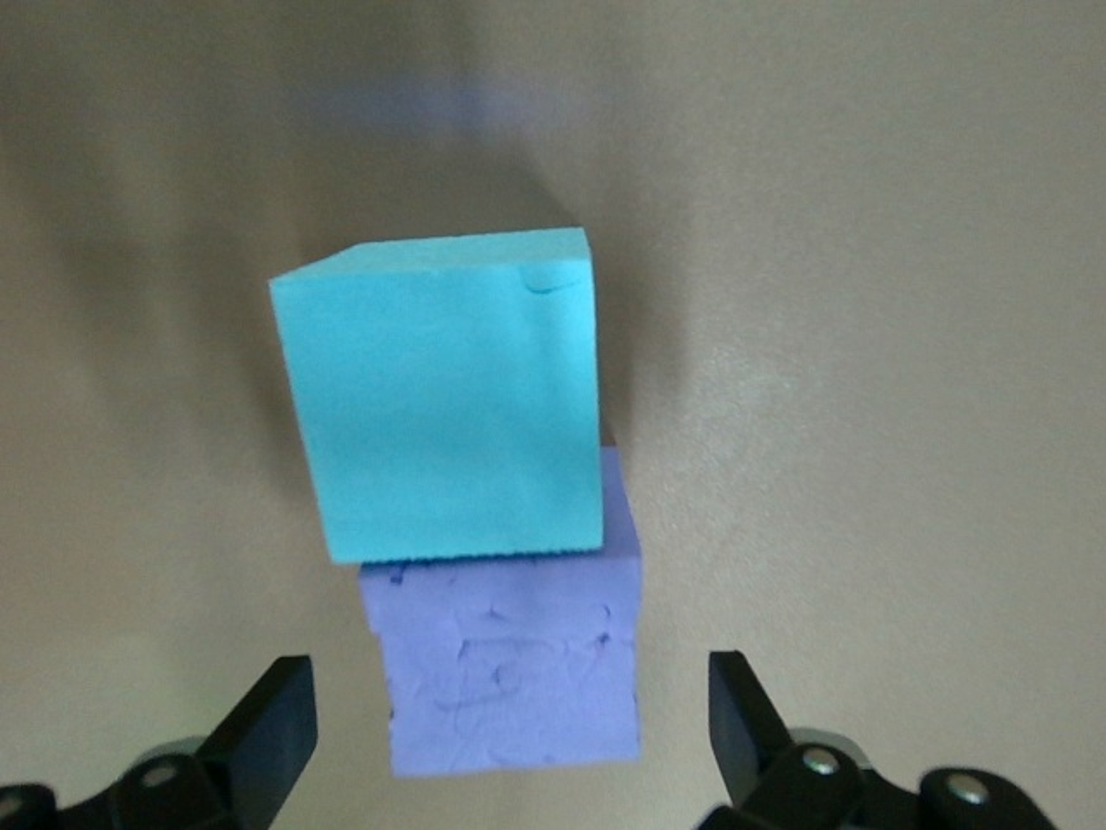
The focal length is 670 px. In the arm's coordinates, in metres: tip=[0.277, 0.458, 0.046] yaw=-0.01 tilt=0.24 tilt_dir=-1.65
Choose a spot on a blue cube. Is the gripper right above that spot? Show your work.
Blue cube: at (441, 398)
Where the gripper would land: (513, 661)
Gap right in the image ≈ -0.011 m
Gap up in the image ≈ 0.071 m
Image right, in the arm's axes = (cos(yaw), sin(yaw)) = (cos(-0.01), sin(-0.01)) = (1.000, -0.010)
Image up, in the arm's axes = (-sin(yaw), cos(yaw)) = (0.010, 1.000)
Move = gap right × image right + gap up × image up = -0.011 × (1.000, -0.010) + 0.071 × (0.010, 1.000) = (-0.010, 0.071) m
New position = tip + move = (0.277, 0.458) + (-0.010, 0.071) = (0.267, 0.529) m
Length of the move = √((-0.010)² + 0.071²) = 0.072 m
Lined up (within 0.02 m)? 0.072 ≥ 0.02, so no
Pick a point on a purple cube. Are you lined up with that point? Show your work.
Purple cube: at (507, 656)
Where the gripper would land: (513, 661)
Gap right in the image ≈ 0.000 m
Gap up in the image ≈ 0.010 m
Image right, in the arm's axes = (cos(yaw), sin(yaw)) = (cos(-0.01), sin(-0.01)) = (1.000, -0.010)
Image up, in the arm's axes = (-sin(yaw), cos(yaw)) = (0.010, 1.000)
Move = gap right × image right + gap up × image up = 0.000 × (1.000, -0.010) + 0.010 × (0.010, 1.000) = (0.000, 0.010) m
New position = tip + move = (0.277, 0.458) + (0.000, 0.010) = (0.277, 0.468) m
Length of the move = √(0.000² + 0.010²) = 0.010 m
Lined up (within 0.02 m)? 0.010 < 0.02, so yes
